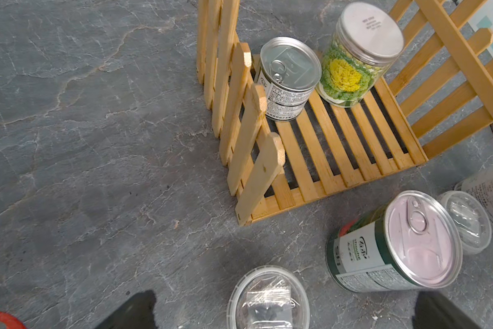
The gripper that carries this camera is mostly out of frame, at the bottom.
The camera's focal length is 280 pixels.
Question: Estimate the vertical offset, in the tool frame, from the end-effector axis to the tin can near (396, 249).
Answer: down 0.074 m

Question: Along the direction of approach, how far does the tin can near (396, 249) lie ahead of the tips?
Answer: around 0.100 m

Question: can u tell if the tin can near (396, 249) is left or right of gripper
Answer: right

